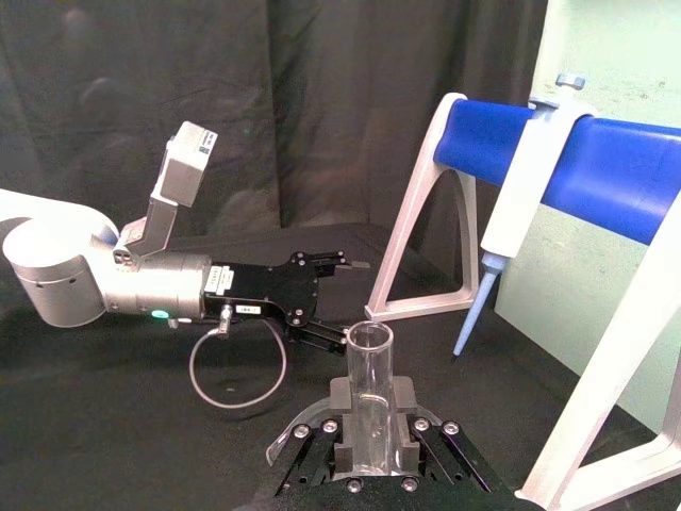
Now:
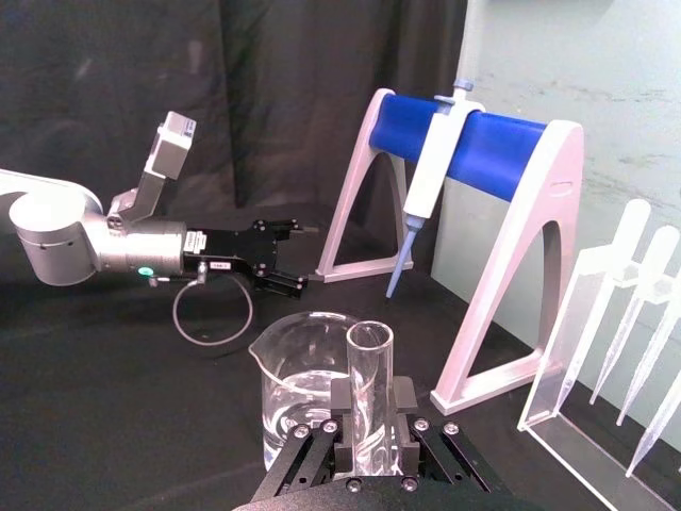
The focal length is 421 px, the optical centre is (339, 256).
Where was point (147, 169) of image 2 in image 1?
[155, 195]
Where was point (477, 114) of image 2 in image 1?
[587, 120]
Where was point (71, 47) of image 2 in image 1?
[112, 58]
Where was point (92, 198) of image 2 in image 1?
[106, 224]
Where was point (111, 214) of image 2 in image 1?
[118, 247]
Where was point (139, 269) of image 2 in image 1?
[152, 312]
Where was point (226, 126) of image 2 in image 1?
[271, 139]
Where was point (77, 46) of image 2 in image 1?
[117, 57]
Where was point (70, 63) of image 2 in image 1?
[111, 75]
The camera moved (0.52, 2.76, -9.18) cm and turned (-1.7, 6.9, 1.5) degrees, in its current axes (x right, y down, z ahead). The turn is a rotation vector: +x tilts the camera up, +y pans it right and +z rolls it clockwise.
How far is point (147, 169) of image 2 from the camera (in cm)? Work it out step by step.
Match in image 1: (155, 195)
Lens distortion: small
Without the rotation = (155, 195) rotated by (1.7, -6.9, -1.5) degrees = (88, 184)
Parallax in x = 88 - 147 = -59 px
Pixels from centre = 88 - 339 = -251 px
Depth = (focal length * move right - pixels from centre * move ahead) / parallax = (421 * 0.52 - (-251) * (-9.18)) / (-59) = (218.92 - 2304.18) / (-59) = -2085.26 / (-59) = 35.3 cm
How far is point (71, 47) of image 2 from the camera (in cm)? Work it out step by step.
Match in image 1: (112, 58)
Lens distortion: small
Without the rotation = (112, 58) rotated by (1.7, -6.9, -1.5) degrees = (31, 33)
Parallax in x = 31 - 71 = -40 px
Pixels from centre = 31 - 339 = -308 px
Depth = (focal length * move right - pixels from centre * move ahead) / parallax = (421 * 0.52 - (-308) * (-9.18)) / (-40) = (218.92 - 2827.44) / (-40) = -2608.52 / (-40) = 65.2 cm
